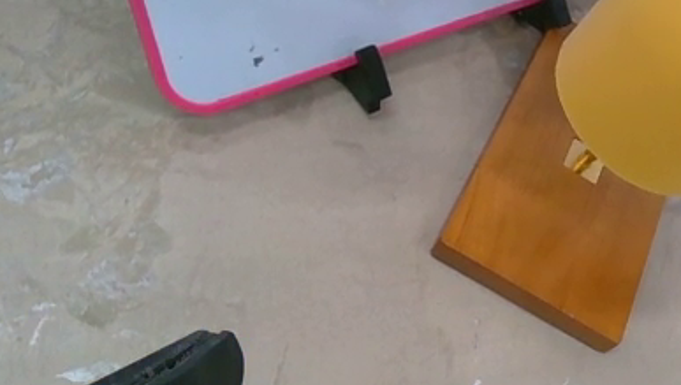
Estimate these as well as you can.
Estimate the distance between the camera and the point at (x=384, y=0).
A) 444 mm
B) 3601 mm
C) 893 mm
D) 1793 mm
A
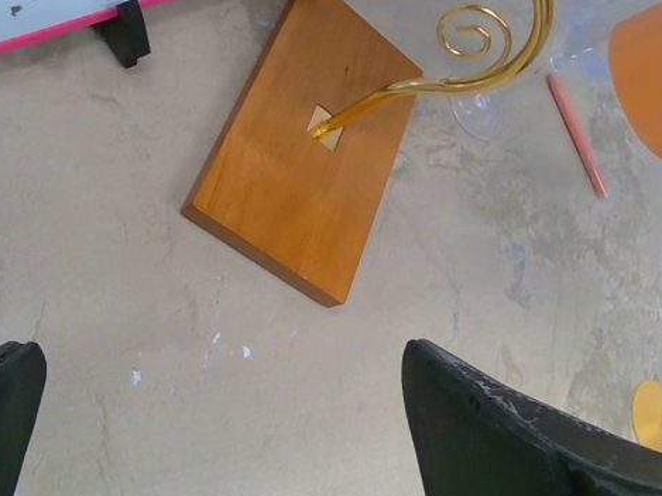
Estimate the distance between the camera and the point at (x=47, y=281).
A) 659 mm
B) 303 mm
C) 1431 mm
B
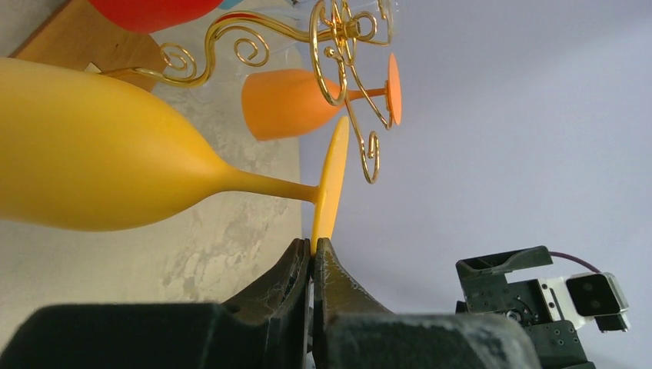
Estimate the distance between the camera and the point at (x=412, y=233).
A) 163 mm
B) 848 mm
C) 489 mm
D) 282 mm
B
